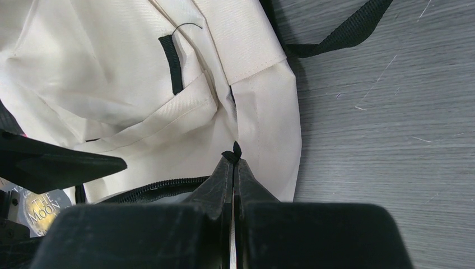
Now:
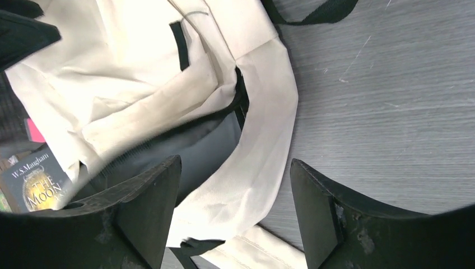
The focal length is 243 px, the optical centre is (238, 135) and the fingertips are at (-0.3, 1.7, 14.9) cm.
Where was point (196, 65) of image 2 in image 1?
[191, 89]
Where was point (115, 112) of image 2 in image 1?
[106, 135]
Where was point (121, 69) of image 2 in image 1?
[109, 89]
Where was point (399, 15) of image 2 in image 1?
[435, 29]
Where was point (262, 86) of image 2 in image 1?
[261, 121]
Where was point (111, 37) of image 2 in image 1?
[94, 48]
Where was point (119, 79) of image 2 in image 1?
[107, 100]
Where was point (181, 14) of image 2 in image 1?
[172, 24]
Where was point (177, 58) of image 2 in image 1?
[169, 78]
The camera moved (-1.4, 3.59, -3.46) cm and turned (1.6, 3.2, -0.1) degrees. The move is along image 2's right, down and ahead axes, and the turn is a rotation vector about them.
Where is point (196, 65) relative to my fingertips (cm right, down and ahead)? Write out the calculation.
Match in image 1: (191, 89)
Lens distortion: small
With the camera's turn undone = (191, 89) rotated by (-1.6, -3.2, 0.1) degrees = (177, 95)
Disparity in y = 95 - 65 = 30 px
Pixels from centre = 95 - 135 = -40 px
Depth = (focal length * move down - pixels from centre * move ahead) / disparity = (243 * 3.59 - (-40) * (-3.46)) / 30 = (872.37 - 138.4) / 30 = 733.97 / 30 = 24.5 cm
Right of the camera = (x - centre x) * depth / focal length = (196 - 238) * 24.5 / 243 = -4.2 cm
Down from the camera = (y - centre y) * depth / focal length = (65 - 135) * 24.5 / 243 = -7.1 cm
Offset = (right, down, depth) - fingertips = (-4.2, -7.1, 24.5) - (-0.3, 1.7, 14.9) = (-3.9, -8.8, 9.6) cm
Between the fingers? no
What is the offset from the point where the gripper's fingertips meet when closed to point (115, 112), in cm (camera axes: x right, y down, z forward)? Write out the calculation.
Match in image 1: (106, 135)
Lens distortion: small
With the camera's turn undone = (106, 135) rotated by (-1.6, -3.2, 0.1) degrees = (88, 142)
Disparity in y = 142 - 112 = 30 px
Pixels from centre = 142 - 135 = 7 px
Depth = (focal length * move down - pixels from centre * move ahead) / disparity = (243 * 3.59 - 7 * (-3.46)) / 30 = (872.37 - (-24.22)) / 30 = 896.59 / 30 = 29.9 cm
Right of the camera: about -15.3 cm
Down from the camera: about -2.8 cm
Offset = (right, down, depth) - fingertips = (-15.3, -2.8, 29.9) - (-0.3, 1.7, 14.9) = (-15.0, -4.5, 15.0) cm
Between the fingers? no
